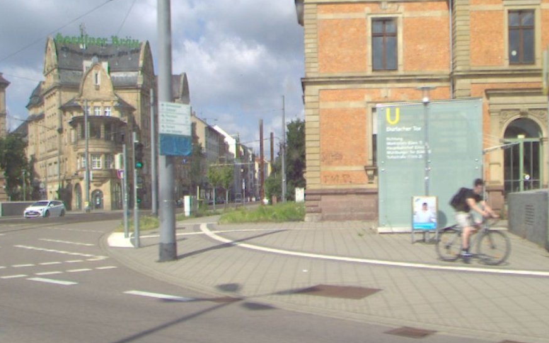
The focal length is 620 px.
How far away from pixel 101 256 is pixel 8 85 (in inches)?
2771

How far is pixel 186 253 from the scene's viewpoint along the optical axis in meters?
16.9

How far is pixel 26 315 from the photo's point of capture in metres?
8.41

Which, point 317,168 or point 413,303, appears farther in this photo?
point 317,168

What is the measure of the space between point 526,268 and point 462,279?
70.6 inches

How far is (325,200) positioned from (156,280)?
58.6 ft

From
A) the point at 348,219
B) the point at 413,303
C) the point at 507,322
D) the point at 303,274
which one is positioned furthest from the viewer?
the point at 348,219

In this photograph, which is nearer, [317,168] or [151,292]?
[151,292]

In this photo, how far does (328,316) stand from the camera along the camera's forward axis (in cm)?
843

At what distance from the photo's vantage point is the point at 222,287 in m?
11.1

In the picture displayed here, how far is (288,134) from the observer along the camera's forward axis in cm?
7355

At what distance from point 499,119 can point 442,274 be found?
18.6 m

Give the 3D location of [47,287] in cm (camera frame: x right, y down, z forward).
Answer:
(-399, 198, 1097)

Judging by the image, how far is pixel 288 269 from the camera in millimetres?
12874

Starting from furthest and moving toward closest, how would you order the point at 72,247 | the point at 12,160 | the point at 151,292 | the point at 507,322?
1. the point at 12,160
2. the point at 72,247
3. the point at 151,292
4. the point at 507,322

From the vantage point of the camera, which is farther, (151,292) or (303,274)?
(303,274)

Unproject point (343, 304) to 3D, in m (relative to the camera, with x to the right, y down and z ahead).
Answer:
(1.04, 1.91, 9.12)

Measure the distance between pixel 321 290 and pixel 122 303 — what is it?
10.7 ft

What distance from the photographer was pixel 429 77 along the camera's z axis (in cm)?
2897

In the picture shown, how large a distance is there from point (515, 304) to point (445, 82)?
21730 millimetres

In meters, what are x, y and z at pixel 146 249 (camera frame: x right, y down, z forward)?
(-3.74, 2.22, 18.22)

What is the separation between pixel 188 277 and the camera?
12.4 metres

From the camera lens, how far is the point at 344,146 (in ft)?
96.4
